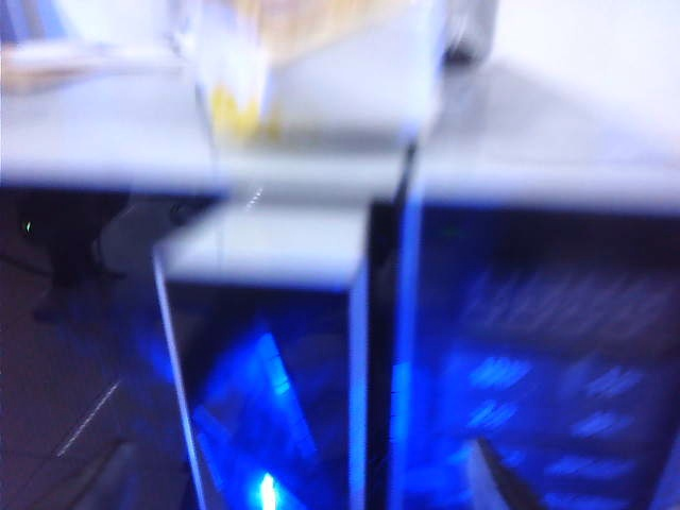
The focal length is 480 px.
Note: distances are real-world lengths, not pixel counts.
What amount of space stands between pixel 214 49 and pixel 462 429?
0.12m

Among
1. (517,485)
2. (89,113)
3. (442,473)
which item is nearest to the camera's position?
(517,485)

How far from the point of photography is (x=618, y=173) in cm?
12.5

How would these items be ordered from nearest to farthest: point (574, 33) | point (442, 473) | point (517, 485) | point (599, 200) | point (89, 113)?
point (517, 485) < point (599, 200) < point (442, 473) < point (89, 113) < point (574, 33)

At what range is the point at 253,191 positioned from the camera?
11.8 centimetres

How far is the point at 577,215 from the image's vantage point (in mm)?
109

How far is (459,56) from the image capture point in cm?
29.9

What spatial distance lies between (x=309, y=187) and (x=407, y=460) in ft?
0.28

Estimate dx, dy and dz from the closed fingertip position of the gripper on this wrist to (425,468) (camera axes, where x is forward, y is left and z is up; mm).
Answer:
(50, -33, -27)

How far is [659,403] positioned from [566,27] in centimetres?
44.4

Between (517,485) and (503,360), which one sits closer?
(517,485)

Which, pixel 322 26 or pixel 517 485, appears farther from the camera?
pixel 322 26

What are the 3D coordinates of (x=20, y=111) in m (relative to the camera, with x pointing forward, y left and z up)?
(0.197, 0.132, 0.058)

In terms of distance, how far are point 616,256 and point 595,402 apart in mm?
43

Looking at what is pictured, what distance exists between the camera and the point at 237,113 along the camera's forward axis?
5.02 inches

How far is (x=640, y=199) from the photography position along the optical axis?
110 mm

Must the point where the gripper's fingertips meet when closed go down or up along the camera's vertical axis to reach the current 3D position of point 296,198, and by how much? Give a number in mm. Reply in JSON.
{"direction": "up", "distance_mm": 50}

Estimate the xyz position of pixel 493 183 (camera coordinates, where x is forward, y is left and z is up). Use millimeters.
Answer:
(118, -36, 17)

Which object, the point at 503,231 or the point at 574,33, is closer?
the point at 503,231

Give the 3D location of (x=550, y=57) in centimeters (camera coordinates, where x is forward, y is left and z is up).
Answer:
(47.7, -20.1, 19.2)

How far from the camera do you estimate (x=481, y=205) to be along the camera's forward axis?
11.0 centimetres

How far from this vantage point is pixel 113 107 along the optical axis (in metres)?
0.20

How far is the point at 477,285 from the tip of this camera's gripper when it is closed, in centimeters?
5.6

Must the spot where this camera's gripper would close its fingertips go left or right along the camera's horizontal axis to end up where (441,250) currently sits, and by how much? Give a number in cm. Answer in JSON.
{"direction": "right", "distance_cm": 3.2}

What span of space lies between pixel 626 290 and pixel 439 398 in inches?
2.16

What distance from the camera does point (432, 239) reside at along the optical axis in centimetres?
11.5
